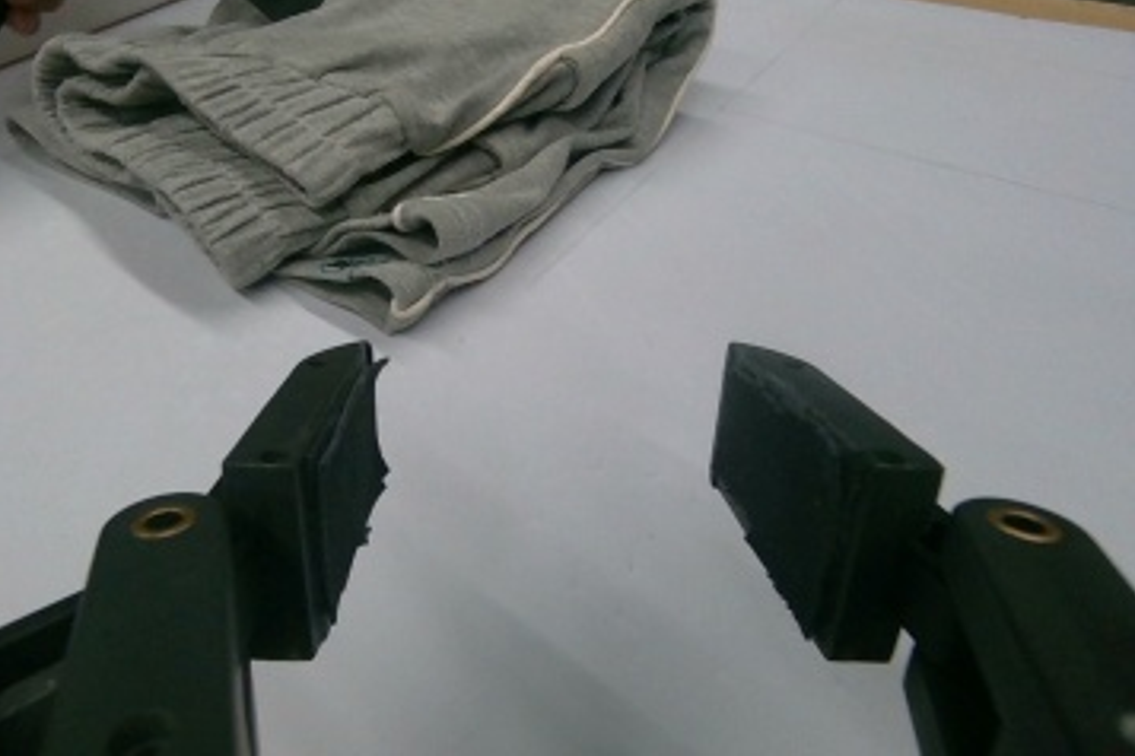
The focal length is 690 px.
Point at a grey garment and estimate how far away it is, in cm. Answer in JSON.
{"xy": [364, 138], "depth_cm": 20.8}
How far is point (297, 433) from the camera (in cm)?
7.6
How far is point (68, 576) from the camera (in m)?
0.155
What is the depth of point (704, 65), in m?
0.306
